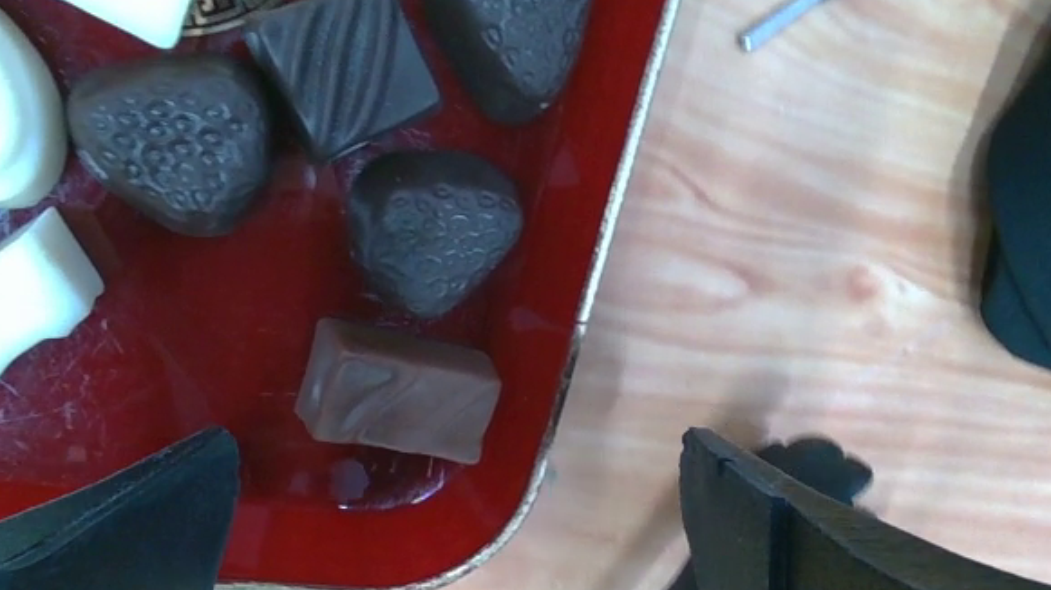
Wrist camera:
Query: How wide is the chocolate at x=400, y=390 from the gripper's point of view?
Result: 2.1 centimeters
